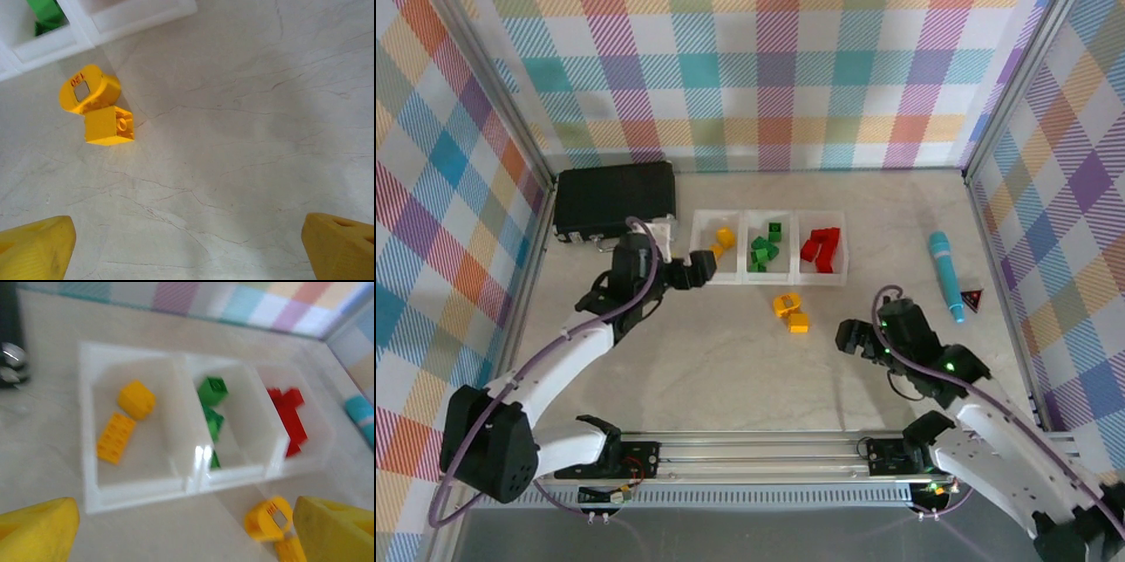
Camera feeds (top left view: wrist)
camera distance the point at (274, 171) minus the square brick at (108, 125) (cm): -3.2
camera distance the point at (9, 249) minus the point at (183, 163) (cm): -16.0
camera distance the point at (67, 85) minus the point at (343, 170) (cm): 7.9
